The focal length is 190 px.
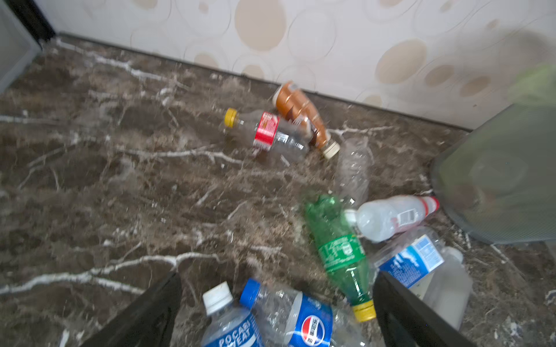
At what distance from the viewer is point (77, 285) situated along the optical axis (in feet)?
0.77

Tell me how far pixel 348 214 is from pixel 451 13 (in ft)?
1.36

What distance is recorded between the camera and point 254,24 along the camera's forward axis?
0.40 m

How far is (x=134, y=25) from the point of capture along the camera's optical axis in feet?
1.32

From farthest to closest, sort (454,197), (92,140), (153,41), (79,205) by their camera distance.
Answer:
(153,41)
(454,197)
(92,140)
(79,205)

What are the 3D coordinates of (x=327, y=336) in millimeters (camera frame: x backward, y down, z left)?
(-222, 174, -60)

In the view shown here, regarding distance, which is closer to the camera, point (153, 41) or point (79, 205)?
point (79, 205)

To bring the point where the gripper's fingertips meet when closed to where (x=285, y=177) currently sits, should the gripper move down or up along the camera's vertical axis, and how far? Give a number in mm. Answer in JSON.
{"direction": "up", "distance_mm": 43}

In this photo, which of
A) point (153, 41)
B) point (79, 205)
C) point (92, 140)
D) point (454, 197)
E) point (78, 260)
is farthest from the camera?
point (153, 41)

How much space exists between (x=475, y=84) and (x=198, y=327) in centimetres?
76.5

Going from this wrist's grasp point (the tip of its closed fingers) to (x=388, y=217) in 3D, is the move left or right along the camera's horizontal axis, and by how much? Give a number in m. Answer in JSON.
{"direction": "right", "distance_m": 0.175}

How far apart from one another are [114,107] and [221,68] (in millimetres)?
240

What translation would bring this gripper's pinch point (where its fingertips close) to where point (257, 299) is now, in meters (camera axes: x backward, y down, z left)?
(-0.150, 0.097, 0.023)

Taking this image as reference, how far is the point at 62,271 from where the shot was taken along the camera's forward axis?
0.779 feet

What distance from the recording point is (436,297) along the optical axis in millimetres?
279

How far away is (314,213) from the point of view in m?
0.30

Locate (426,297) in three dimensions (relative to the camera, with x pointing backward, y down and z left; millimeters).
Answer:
(-279, 168, -218)

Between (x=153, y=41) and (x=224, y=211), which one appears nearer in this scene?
(x=224, y=211)

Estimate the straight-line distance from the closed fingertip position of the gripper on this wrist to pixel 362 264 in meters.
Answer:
0.21

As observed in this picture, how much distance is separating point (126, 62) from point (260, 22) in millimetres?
284

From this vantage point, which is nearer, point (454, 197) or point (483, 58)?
point (454, 197)

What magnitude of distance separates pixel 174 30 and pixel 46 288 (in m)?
0.45

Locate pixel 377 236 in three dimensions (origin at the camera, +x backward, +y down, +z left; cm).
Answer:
(-29.8, 9.0, -15.5)

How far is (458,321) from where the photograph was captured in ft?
0.88

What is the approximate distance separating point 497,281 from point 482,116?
44.9 centimetres

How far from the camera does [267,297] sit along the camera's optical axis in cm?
24.7

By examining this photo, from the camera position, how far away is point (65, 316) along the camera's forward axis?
0.728 ft
